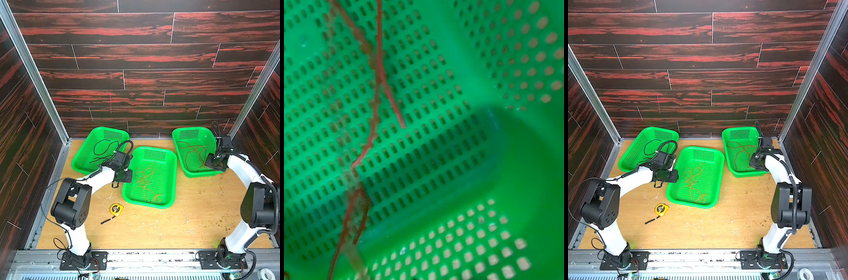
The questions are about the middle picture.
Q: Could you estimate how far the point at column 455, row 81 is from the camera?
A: 20 centimetres
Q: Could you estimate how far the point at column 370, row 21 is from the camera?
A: 20 centimetres
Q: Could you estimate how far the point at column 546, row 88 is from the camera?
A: 14 centimetres
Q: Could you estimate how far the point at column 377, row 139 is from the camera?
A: 20 centimetres
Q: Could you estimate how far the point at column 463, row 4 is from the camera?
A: 17 centimetres
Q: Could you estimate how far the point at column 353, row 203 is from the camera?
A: 20 centimetres
